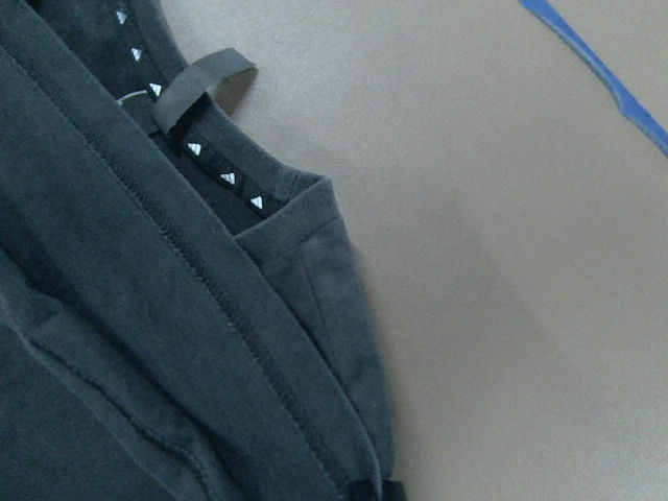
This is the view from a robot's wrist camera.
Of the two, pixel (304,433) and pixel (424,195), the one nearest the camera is pixel (304,433).
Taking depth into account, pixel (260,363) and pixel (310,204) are 6.4 cm apart.
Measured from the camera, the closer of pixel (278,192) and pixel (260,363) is pixel (260,363).
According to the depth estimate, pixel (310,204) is 19.1 cm from the camera.
